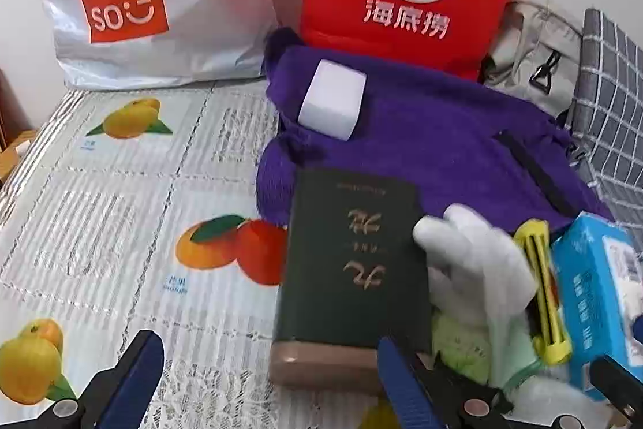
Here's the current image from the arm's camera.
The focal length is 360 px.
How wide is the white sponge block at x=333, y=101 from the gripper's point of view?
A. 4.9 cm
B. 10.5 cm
A
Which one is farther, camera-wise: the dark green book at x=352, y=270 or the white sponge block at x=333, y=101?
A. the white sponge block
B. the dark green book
A
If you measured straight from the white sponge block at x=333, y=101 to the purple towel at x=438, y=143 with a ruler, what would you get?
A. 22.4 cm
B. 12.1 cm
B
